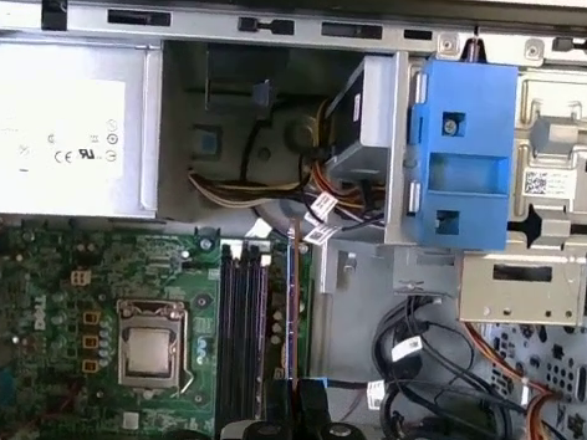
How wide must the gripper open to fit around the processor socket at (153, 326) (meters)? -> Roughly 0.049 meters.
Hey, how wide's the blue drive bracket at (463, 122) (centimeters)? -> About 4.4 centimeters, judging by the image.
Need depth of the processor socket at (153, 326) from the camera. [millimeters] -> About 368 millimeters.
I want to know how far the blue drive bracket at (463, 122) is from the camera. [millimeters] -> Estimated at 217 millimeters.
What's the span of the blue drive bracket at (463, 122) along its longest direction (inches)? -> It's about 3.2 inches long.
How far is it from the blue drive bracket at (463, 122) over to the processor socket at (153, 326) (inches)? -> Just about 9.9 inches.
